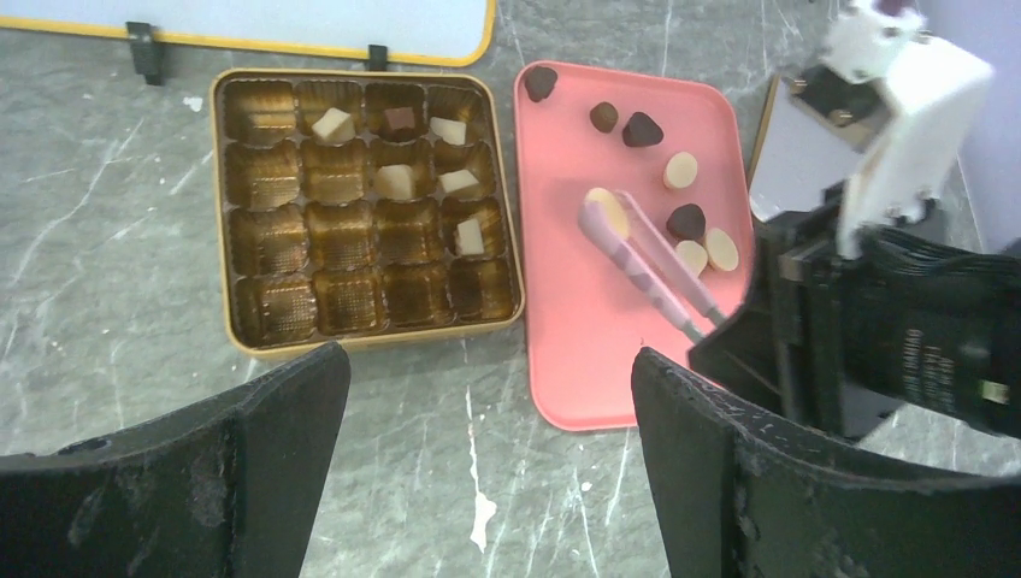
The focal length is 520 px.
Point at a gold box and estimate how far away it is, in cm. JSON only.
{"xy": [219, 205], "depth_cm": 30.3}
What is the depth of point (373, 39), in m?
0.38
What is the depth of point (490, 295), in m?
0.38
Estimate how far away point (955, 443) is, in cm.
50.1
